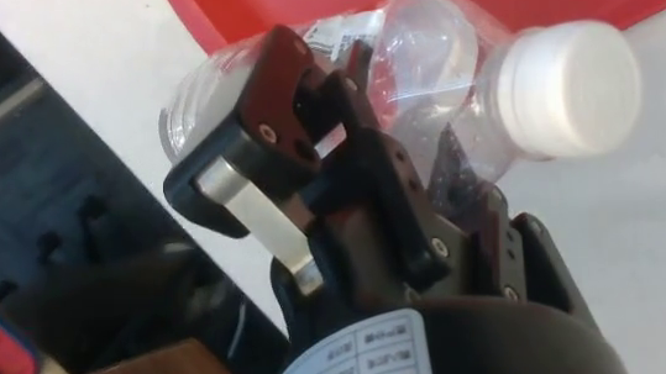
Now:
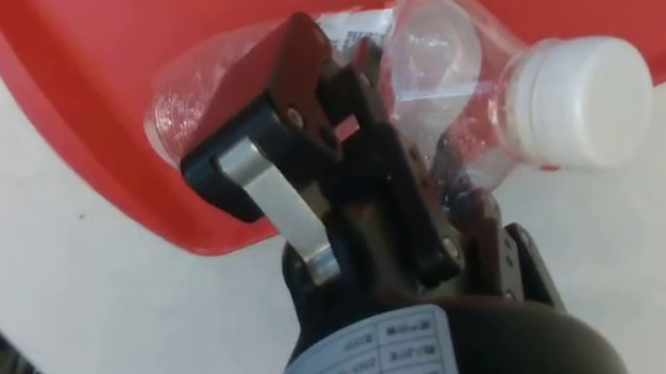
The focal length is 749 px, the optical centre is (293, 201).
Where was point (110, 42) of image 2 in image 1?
out of view
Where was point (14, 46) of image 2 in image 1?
out of view
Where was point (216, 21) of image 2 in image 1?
out of view
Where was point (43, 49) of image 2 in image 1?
out of view
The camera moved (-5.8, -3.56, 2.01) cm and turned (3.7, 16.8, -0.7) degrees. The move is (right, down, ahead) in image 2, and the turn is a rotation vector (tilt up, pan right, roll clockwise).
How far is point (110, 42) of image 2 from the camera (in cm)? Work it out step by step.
Same point in image 1: out of view, so can't triangulate
Depth ≈ 45.5 cm
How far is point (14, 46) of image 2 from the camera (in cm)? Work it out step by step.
Same point in image 1: out of view, so can't triangulate
Depth ≈ 44.3 cm
